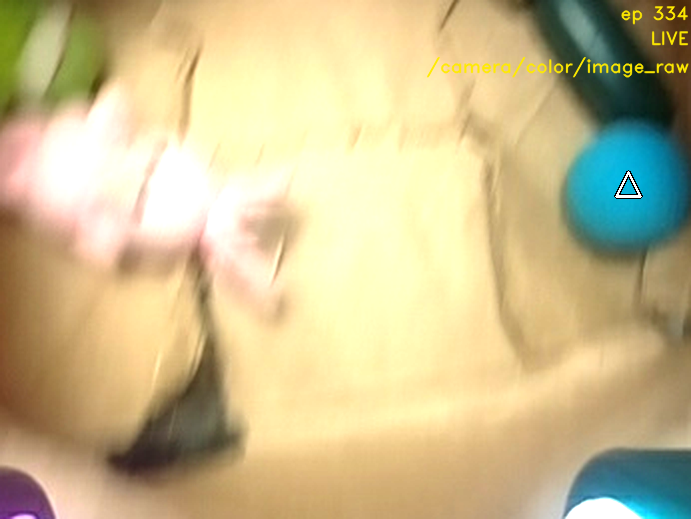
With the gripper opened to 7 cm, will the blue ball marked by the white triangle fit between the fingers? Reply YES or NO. YES.
